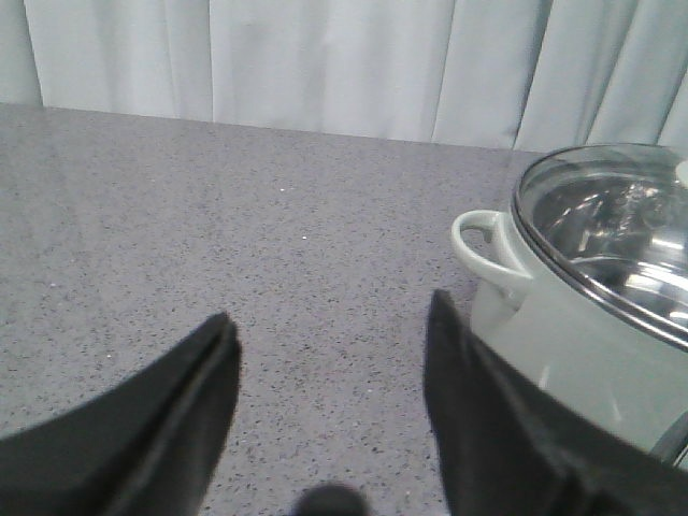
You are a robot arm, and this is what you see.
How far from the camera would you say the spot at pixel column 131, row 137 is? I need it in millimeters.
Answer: Looks like 716 millimeters.
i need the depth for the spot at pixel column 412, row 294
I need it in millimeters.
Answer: Estimated at 466 millimeters.
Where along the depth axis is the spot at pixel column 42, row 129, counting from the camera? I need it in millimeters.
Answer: Its depth is about 719 millimeters.
